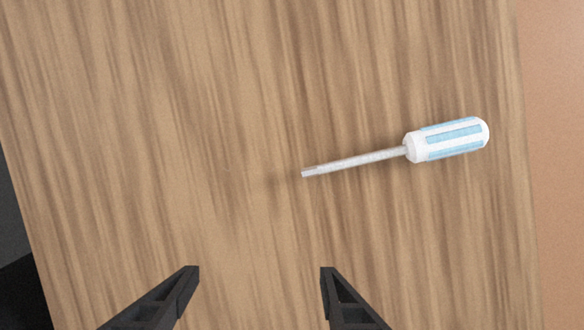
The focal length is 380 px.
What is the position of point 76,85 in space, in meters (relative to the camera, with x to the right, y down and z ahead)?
(-0.132, -0.049, 0.230)

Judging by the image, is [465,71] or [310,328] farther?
[310,328]

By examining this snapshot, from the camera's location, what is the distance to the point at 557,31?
22.1 centimetres

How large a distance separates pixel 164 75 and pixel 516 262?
251 mm

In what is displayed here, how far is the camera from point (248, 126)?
23.2 cm

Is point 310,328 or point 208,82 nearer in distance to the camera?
point 208,82

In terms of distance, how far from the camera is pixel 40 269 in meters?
0.247

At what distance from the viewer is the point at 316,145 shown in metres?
0.233

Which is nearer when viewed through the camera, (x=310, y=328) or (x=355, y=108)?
(x=355, y=108)

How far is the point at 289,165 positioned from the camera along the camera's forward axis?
235mm

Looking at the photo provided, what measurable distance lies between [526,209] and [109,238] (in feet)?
0.873

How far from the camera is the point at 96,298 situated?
249 millimetres

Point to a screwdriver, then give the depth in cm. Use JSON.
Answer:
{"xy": [419, 146], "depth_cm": 21.3}

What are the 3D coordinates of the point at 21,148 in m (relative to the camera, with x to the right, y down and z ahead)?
(-0.169, -0.010, 0.236)

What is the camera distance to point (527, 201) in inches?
9.28

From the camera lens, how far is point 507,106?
227 millimetres

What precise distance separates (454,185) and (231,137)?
14.2 centimetres

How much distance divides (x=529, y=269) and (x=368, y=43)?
177 mm
